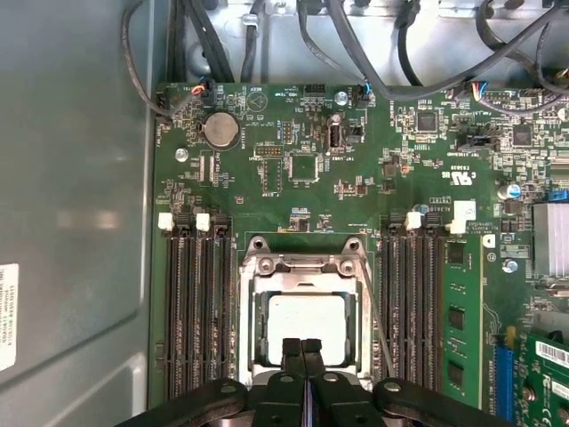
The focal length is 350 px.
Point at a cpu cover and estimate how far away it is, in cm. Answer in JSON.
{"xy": [302, 264], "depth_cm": 20.0}
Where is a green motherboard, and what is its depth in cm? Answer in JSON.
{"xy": [292, 187], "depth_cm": 20.9}
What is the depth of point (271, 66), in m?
0.227
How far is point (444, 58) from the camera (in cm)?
22.6
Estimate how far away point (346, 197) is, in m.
0.209
